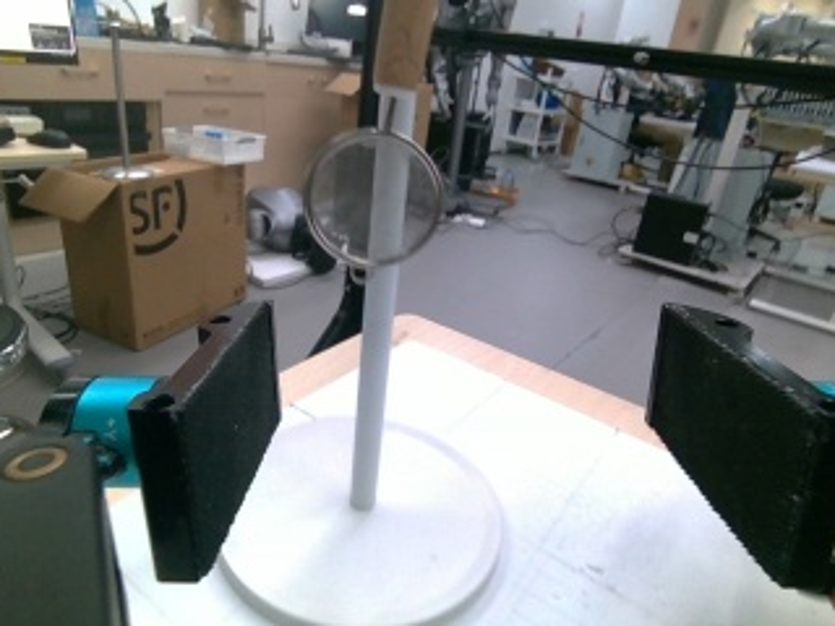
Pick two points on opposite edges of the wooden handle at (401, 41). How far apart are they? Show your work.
Physical span ~ 2.0 cm
Opposite edges: (380, 37), (426, 46)
Span in the image = sqrt((426 - 380)**2 + (46 - 37)**2) = 47 px
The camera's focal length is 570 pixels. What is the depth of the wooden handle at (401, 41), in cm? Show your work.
Distance from the camera = focal length * physical span / span in the image = 570 * 2.0 / 47 = 24.3 cm
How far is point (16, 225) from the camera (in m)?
2.250
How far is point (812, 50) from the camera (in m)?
2.297
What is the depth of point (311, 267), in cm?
245.5
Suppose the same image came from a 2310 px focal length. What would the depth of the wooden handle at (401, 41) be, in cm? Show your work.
Distance from the camera = focal length * physical span / span in the image = 2310 * 2.0 / 47 = 98.3 cm
